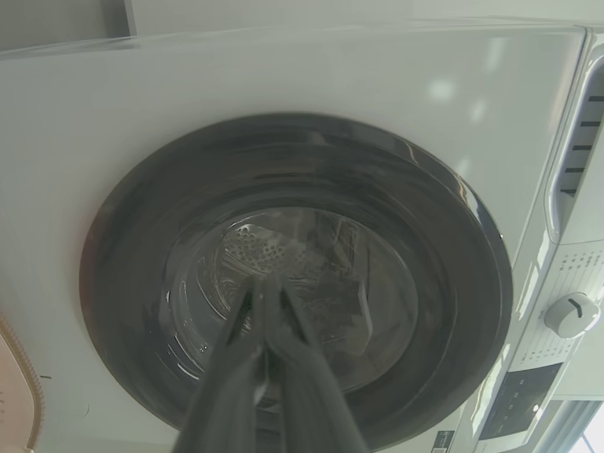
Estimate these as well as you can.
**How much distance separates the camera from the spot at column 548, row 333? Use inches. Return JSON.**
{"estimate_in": 19}

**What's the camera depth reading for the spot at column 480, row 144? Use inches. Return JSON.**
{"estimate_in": 15}

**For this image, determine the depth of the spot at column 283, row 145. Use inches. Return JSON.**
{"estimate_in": 14}

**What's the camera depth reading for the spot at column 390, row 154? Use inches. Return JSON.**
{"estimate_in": 14}

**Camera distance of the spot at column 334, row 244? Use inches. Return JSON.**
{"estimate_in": 18}

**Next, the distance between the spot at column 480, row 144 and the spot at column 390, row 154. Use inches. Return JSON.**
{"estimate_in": 4}

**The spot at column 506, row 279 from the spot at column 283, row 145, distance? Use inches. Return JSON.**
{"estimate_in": 10}

